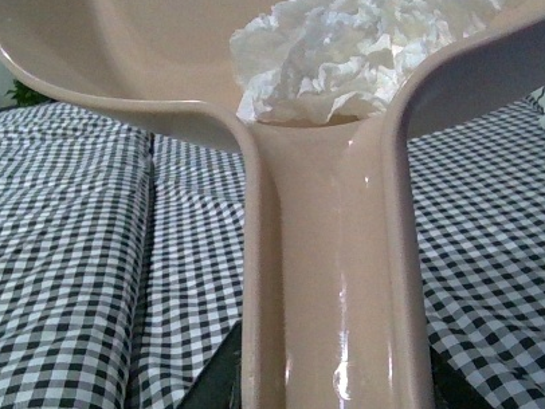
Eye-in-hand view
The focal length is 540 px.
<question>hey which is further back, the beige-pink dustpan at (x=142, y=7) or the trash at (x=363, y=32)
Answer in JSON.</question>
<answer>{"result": "beige-pink dustpan"}</answer>
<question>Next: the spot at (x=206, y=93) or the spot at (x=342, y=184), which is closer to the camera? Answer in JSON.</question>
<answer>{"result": "spot at (x=342, y=184)"}</answer>
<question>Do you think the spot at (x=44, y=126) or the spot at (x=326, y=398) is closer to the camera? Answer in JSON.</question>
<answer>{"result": "spot at (x=326, y=398)"}</answer>
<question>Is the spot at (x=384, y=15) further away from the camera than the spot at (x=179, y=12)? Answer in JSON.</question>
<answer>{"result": false}</answer>
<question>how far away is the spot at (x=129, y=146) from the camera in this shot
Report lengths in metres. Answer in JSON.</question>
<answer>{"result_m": 1.047}</answer>
